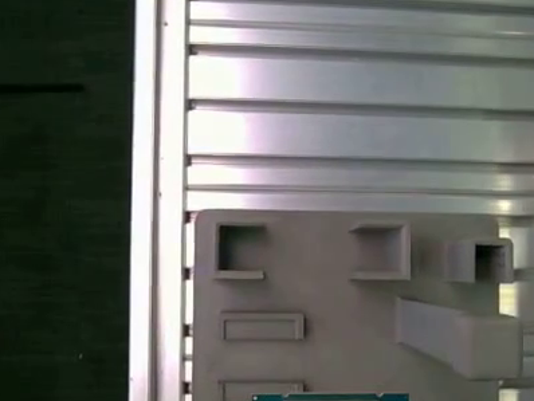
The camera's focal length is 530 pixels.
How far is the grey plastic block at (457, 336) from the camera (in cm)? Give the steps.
Physical size ~ 2.7 cm
Endpoints: (453, 367), (462, 312)
Size in pixels = sqrt((462 - 453)**2 + (367 - 312)**2) = 56 px
Distance = focal length * physical size / size in pixels = 530 * 2.7 / 56 = 25.6 cm
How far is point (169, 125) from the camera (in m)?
0.38
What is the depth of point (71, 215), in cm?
118.2
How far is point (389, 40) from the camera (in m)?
0.39
